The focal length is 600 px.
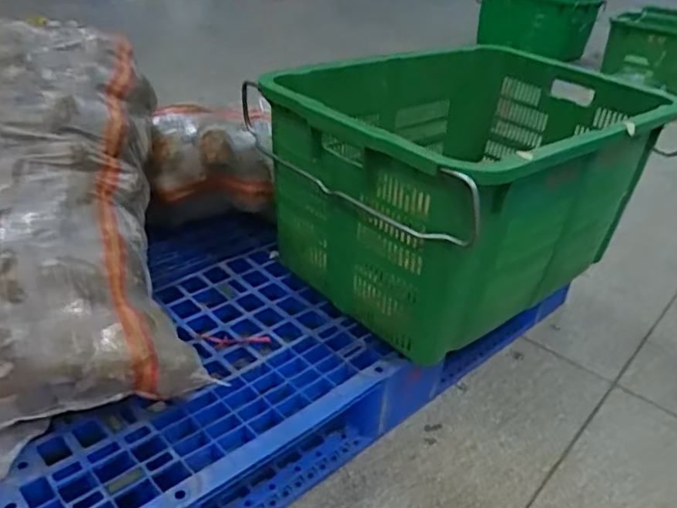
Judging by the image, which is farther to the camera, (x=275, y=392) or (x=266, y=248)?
(x=266, y=248)

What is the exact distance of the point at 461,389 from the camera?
1.124m

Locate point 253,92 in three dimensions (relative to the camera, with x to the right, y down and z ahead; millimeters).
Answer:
(-179, -339, 1260)

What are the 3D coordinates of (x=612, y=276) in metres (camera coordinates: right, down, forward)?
(0.701, 0.058, 1.520)

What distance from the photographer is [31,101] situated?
37.27 inches

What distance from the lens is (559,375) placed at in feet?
3.892

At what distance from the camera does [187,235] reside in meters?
1.240

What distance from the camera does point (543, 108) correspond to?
132.1cm

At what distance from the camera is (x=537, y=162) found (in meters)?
0.769

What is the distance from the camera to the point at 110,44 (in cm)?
104.4

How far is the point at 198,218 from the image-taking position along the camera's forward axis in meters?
1.219

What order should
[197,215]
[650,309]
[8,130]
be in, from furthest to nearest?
[650,309]
[197,215]
[8,130]

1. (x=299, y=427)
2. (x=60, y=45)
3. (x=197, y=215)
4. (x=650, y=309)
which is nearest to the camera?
(x=299, y=427)

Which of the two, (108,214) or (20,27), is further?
(20,27)

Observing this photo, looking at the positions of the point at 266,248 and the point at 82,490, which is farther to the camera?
the point at 266,248

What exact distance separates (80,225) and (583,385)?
3.098 feet

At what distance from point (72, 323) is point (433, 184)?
1.565ft

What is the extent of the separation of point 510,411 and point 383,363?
29.4cm

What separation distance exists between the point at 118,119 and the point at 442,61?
657mm

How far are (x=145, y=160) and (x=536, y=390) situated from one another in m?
0.844

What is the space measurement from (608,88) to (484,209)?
0.625 m

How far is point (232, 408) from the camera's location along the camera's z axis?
0.867 metres

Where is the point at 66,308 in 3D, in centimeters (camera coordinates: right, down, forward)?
(-32.9, 6.6, 73.2)
